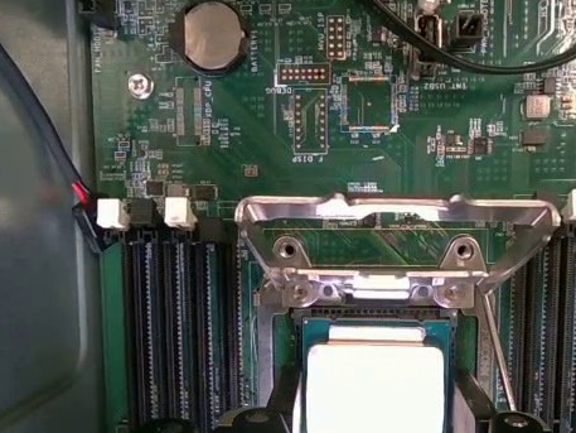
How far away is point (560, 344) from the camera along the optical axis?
148mm

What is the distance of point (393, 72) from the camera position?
15.7 cm

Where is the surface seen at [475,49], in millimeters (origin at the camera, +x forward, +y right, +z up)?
(152, 58, 52)

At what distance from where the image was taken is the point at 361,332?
0.15 m

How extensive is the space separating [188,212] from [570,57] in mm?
119

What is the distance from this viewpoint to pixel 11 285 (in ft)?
0.44

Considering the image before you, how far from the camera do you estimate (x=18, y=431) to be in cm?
13.4

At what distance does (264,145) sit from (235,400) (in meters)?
0.08

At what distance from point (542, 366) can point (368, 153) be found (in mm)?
88

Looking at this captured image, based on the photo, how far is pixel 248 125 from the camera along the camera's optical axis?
16.3 cm

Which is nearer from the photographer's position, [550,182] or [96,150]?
[550,182]

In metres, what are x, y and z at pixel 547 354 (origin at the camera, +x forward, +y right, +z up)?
(0.148, 0.083, -0.044)

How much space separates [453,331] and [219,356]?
0.08 m

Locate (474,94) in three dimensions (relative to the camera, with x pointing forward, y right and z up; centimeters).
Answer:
(15.3, 5.8, 3.8)

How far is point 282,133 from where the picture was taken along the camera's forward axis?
0.16 m

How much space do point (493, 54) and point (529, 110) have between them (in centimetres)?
2.1

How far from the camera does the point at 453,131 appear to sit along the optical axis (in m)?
0.15

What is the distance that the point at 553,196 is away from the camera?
0.15 meters

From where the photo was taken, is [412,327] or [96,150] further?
[96,150]

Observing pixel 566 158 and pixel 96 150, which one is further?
pixel 96 150

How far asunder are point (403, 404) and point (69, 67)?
0.15 meters
